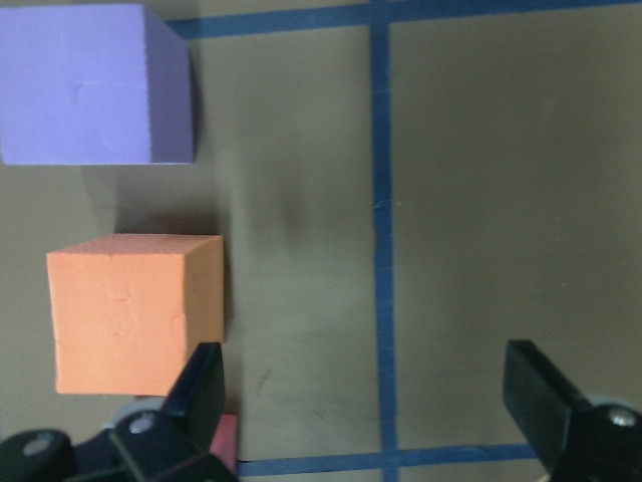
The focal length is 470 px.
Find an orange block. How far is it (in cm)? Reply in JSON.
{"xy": [136, 298], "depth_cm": 19.3}
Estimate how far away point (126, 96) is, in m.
0.182
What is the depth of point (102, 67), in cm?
18.0
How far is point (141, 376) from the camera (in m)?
0.198
